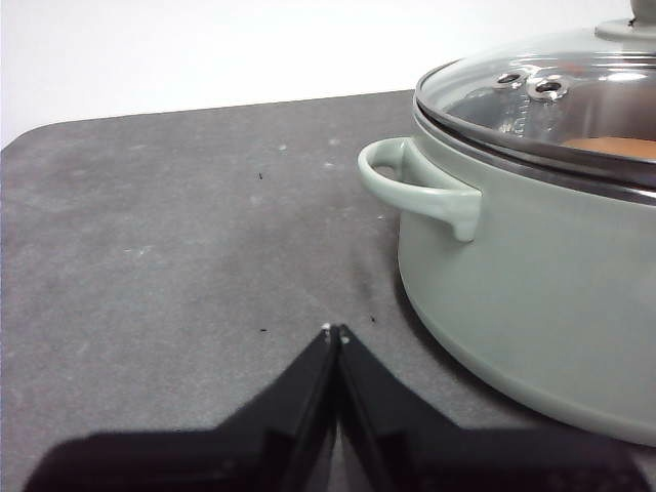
- Which lies at the greater depth: the spot at pixel (47, 305) or the spot at pixel (541, 337)?
- The more distant is the spot at pixel (47, 305).
- Which lies at the greater depth: the spot at pixel (180, 337) or the spot at pixel (345, 65)?
- The more distant is the spot at pixel (345, 65).
- Which lies at the greater depth: the spot at pixel (315, 475) or the spot at pixel (362, 154)?
- The more distant is the spot at pixel (362, 154).
- From the camera, how far is the spot at pixel (475, 226) (cm)? No need to be exact.
- It's roughly 20 centimetres from the lens.
